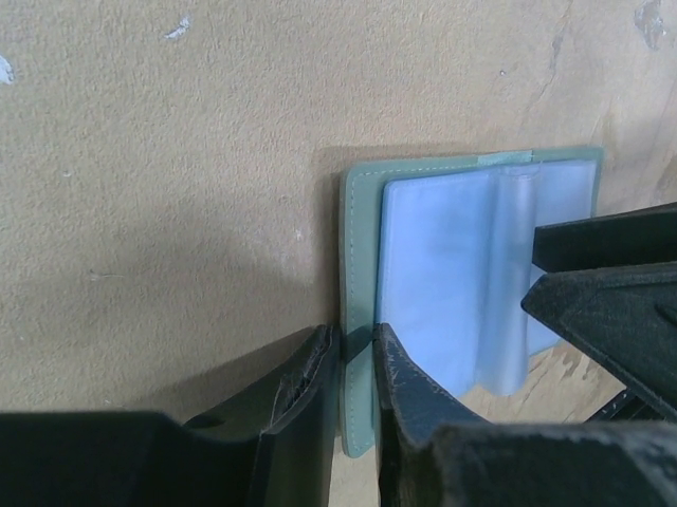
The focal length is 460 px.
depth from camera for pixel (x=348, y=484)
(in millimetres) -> 178 millimetres
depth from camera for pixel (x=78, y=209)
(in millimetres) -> 107 millimetres
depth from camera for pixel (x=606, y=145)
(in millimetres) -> 222 millimetres
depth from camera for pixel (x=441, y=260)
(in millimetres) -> 162 millimetres
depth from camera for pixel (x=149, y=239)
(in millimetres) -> 116 millimetres
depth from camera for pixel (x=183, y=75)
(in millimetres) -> 111 millimetres
